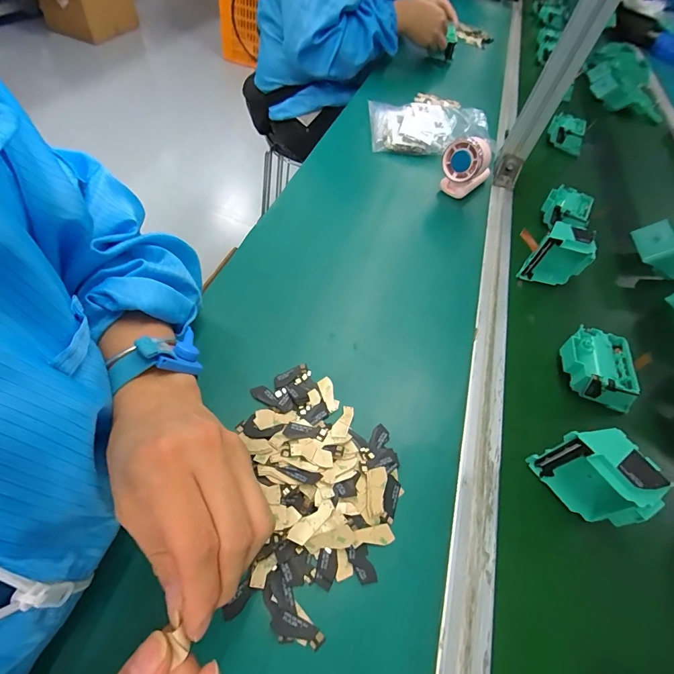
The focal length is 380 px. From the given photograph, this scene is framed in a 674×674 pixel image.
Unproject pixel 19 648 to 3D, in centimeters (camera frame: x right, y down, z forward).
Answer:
(-14.9, 14.6, 17.7)

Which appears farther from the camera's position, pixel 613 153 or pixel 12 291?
pixel 613 153

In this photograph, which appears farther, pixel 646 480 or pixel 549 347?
pixel 549 347

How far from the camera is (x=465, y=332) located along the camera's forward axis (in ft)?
1.62

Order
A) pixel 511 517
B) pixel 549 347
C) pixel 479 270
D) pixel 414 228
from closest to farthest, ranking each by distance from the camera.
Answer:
pixel 511 517 < pixel 549 347 < pixel 479 270 < pixel 414 228

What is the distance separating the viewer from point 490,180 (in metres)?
0.64

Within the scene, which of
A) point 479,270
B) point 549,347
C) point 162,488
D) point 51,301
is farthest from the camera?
point 479,270

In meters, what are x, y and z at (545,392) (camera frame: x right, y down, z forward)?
(0.233, 0.062, 0.421)

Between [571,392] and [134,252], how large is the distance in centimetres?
46.0

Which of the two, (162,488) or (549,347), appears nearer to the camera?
(162,488)

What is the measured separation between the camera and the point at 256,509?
0.604 feet

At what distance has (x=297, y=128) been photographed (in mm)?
972

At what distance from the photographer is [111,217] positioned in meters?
0.29

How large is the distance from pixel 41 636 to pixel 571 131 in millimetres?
1029

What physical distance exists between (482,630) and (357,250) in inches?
19.22

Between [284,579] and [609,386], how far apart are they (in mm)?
362

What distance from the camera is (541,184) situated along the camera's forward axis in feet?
2.66

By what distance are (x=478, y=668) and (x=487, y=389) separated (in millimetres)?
229

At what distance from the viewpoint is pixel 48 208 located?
21.4cm

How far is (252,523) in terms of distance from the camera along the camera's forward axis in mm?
179

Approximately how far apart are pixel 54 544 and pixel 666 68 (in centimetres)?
223.4

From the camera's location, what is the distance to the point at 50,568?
181mm

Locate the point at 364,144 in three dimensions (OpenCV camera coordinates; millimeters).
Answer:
(49, -344, 675)
